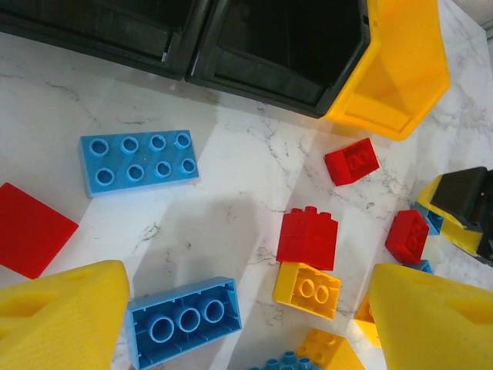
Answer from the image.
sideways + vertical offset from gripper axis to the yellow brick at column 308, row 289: 4.5 cm to the right, 10.7 cm down
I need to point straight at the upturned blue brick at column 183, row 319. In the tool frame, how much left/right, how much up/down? 3.8 cm to the left, 8.2 cm down
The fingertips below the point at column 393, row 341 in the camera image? no
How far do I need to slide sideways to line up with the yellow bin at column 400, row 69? 15.8 cm to the right
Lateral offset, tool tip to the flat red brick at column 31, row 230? 10.5 cm to the left
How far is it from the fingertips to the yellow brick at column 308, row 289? 14.6 cm
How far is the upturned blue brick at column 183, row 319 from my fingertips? 10.0 cm
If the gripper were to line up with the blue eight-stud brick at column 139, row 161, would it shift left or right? left
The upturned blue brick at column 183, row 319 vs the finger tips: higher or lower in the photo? lower
